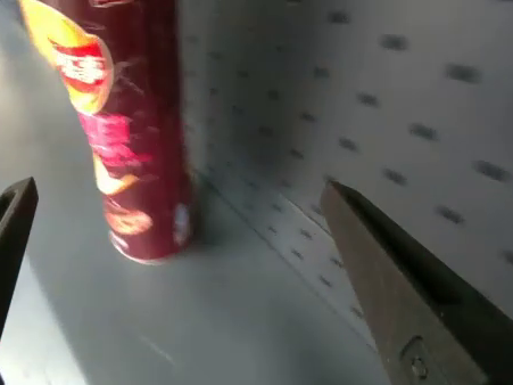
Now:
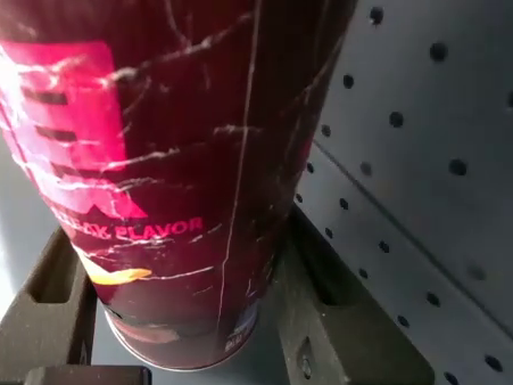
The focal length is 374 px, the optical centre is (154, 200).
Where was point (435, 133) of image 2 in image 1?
[233, 95]
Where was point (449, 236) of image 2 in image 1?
[253, 147]
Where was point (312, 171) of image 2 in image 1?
[197, 131]
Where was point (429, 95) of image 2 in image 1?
[225, 76]
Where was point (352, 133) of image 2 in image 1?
[206, 103]
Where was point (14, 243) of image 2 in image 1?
hidden
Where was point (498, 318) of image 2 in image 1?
[279, 184]
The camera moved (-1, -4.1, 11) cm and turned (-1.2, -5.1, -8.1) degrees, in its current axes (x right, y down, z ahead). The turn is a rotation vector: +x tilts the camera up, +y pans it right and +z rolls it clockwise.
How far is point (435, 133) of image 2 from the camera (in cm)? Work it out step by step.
Match in image 1: (233, 95)
Lens distortion: small
Without the rotation = (233, 95) rotated by (1.2, 5.1, 8.1) degrees = (284, 99)
Shift in x = 284 - 435 = -151 px
Pixels from centre = 284 - 154 = 130 px
Depth = (focal length * move right - pixels from centre * move ahead) / shift = (374 * (-1) - 130 * 11) / (-151) = (-374 - 1430) / (-151) = -1804 / (-151) = 11.9 cm
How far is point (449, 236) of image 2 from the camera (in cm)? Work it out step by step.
Match in image 1: (253, 147)
Lens distortion: small
Without the rotation = (253, 147) rotated by (1.2, 5.1, 8.1) degrees = (297, 155)
Shift in x = 297 - 449 = -152 px
Pixels from centre = 297 - 154 = 143 px
Depth = (focal length * move right - pixels from centre * move ahead) / shift = (374 * (-1) - 143 * 11) / (-152) = (-374 - 1573) / (-152) = -1947 / (-152) = 12.8 cm
